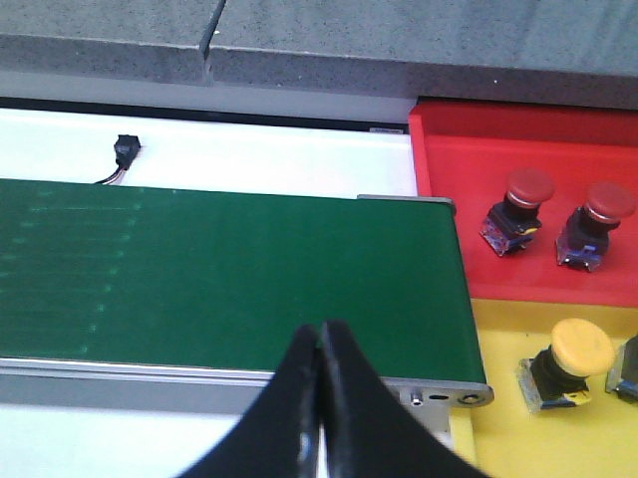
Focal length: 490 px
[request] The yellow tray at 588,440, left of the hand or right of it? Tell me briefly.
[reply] To center on the yellow tray at 588,440, the arm must translate right.
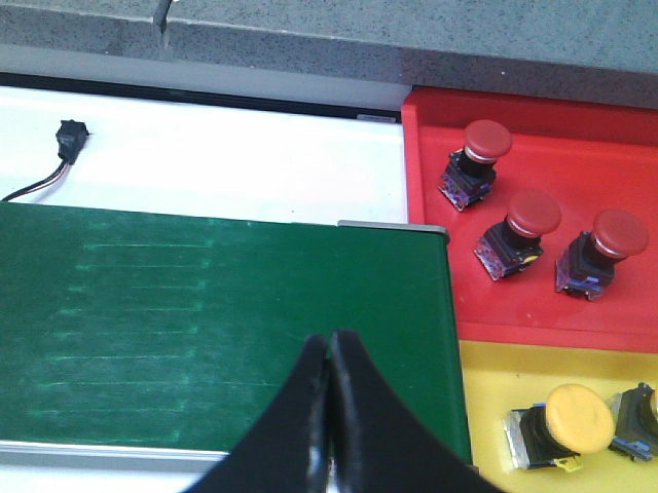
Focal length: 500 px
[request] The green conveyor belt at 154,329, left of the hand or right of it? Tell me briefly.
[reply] To center on the green conveyor belt at 154,329, the arm must translate left.
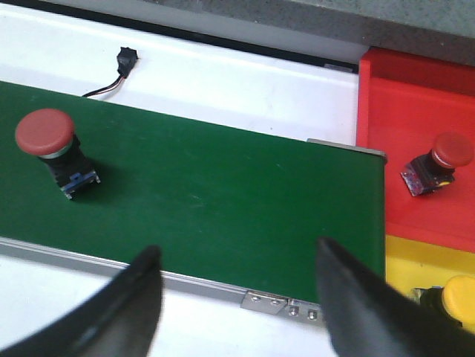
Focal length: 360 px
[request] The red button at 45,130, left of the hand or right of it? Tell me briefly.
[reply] To center on the red button at 45,130, the arm must translate left.
